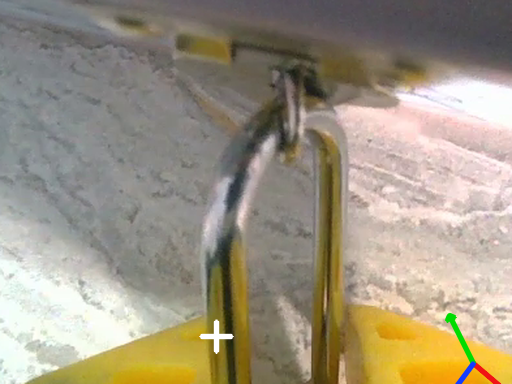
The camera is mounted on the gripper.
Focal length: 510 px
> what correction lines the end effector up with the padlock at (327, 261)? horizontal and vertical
right by 0.6 cm / up by 1.3 cm
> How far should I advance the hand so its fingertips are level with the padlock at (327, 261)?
0.5 cm
